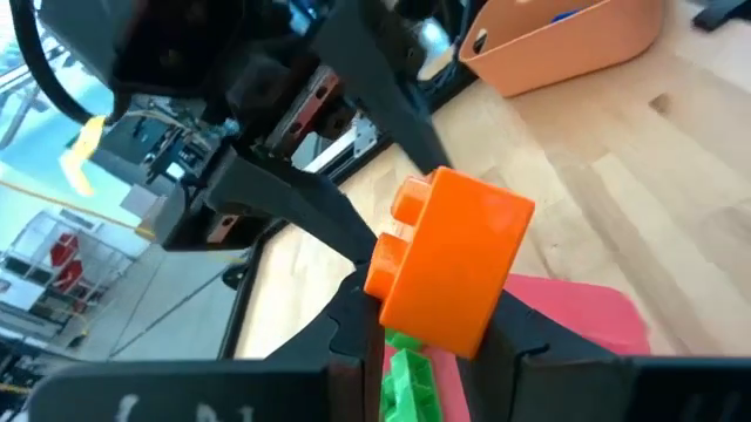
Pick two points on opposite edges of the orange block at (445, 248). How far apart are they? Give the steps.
Real size: about 3.2 cm
Edge pixels: (411, 336), (474, 179)
Size in the image = sqrt((474 - 411)^2 + (336 - 179)^2) = 169 px
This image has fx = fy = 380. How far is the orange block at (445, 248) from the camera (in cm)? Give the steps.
Distance = focal length * real size / size in the image = 380 * 3.2 / 169 = 7.2 cm
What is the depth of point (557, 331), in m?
0.064
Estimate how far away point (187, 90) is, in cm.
15.5
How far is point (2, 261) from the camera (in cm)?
397.8
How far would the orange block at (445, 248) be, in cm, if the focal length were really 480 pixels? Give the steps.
Distance = focal length * real size / size in the image = 480 * 3.2 / 169 = 9.1 cm
